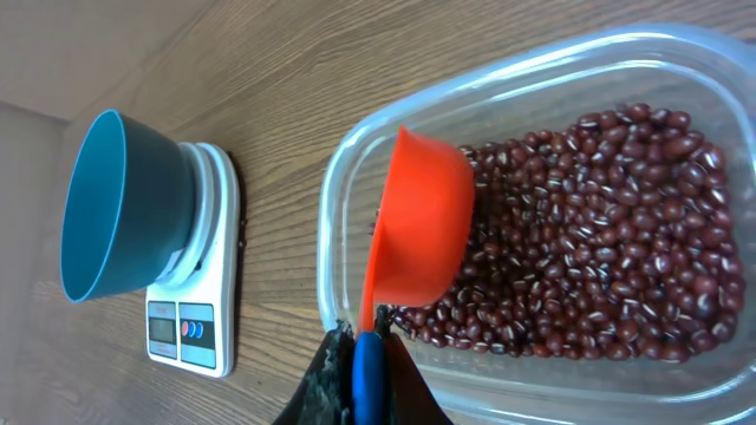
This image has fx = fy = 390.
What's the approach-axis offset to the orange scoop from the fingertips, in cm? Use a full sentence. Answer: Moving straight along its axis, the tool tip reaches the level of the orange scoop after 3.6 cm.
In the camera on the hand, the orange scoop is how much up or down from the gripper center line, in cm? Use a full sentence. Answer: Looking through the wrist camera, the vertical separation between the gripper's forward line and the orange scoop is 2.9 cm up.
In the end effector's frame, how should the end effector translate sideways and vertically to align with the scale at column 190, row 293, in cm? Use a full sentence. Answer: It's 17.2 cm left and 14.6 cm down in the gripper's frame.
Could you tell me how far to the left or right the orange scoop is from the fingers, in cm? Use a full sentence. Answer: The lateral offset of the orange scoop from the gripper fingertips is 1.6 cm right.
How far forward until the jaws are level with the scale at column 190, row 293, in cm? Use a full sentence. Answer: Depth-wise, along the approach, the scale lies in front of the fingers by 21.8 cm.
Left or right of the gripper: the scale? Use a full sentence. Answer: Relative to my fingers, the scale is on my left.
